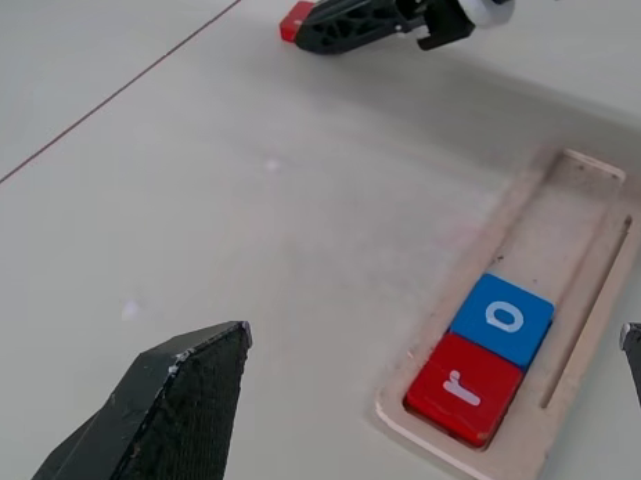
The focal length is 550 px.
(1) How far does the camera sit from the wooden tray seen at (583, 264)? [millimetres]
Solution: 224 mm
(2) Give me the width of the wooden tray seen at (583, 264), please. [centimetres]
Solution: 6.2 cm
